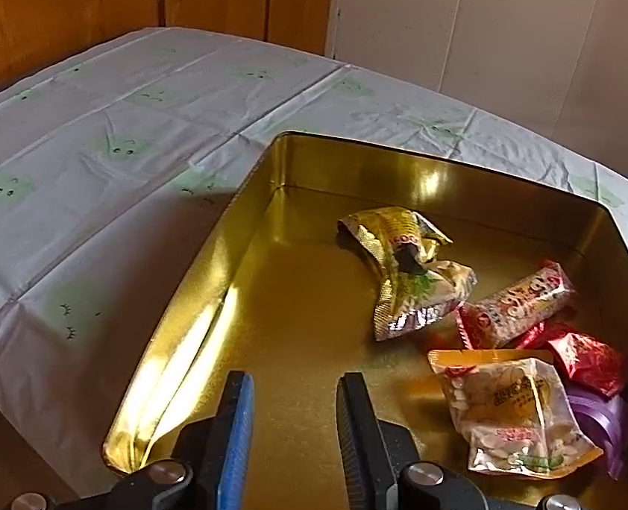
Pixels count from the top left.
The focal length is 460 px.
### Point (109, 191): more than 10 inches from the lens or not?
Yes

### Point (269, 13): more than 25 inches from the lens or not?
Yes

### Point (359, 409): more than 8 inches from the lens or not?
No

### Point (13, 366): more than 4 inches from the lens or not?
Yes

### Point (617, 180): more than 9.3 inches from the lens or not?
Yes

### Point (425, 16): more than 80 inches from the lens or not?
No

